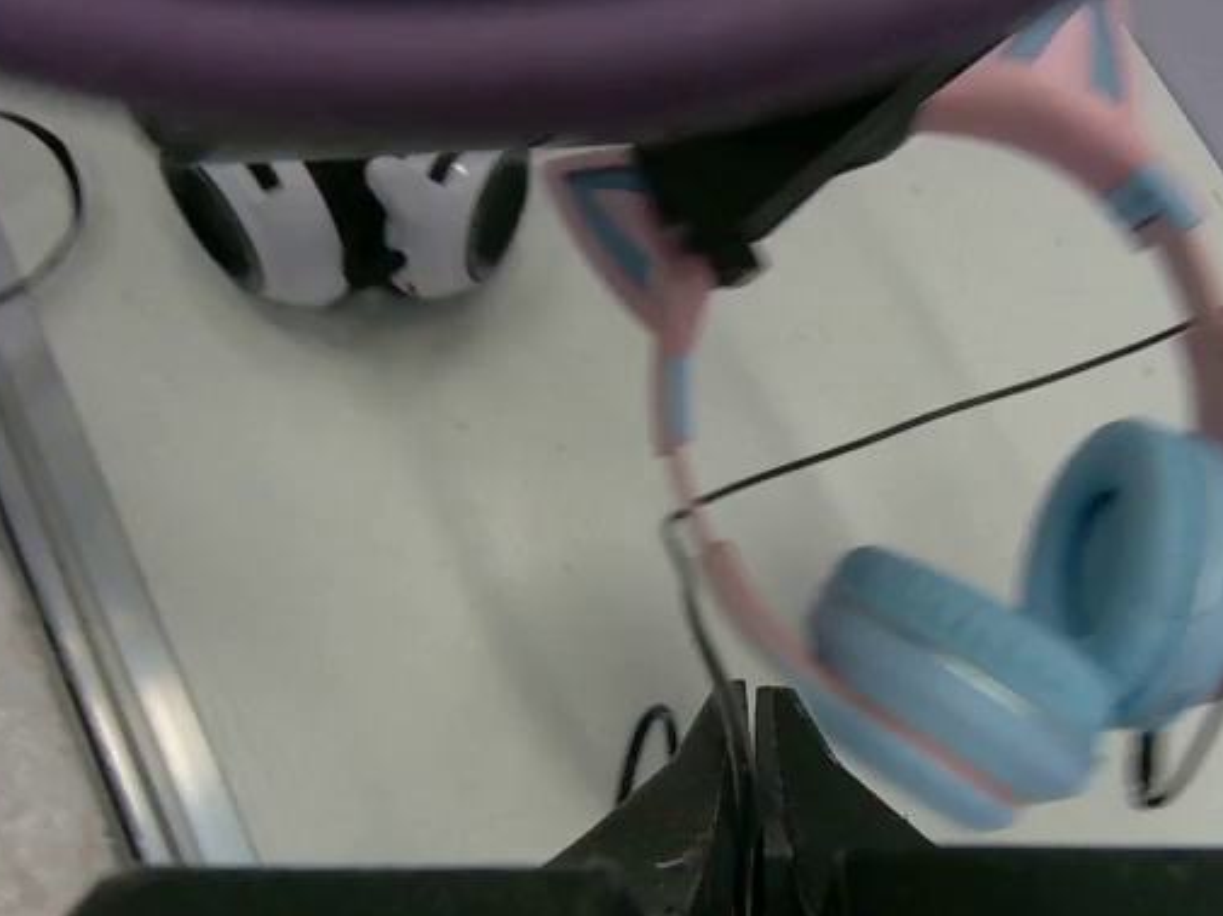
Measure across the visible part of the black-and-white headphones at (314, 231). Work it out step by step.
Actual span ~ 13.4 cm
Edge pixels: (196, 235), (516, 225)
Span in pixels = sqrt((516 - 196)**2 + (235 - 225)**2) = 320 px
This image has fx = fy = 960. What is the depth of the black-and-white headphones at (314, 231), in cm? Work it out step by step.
Depth = focal length * actual span / span in pixels = 960 * 13.4 / 320 = 40.2 cm
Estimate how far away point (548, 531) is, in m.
0.45
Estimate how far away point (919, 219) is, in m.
0.57
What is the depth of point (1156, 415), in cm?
57.2
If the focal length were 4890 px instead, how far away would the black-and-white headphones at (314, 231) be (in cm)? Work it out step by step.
Depth = focal length * actual span / span in pixels = 4890 * 13.4 / 320 = 204.8 cm
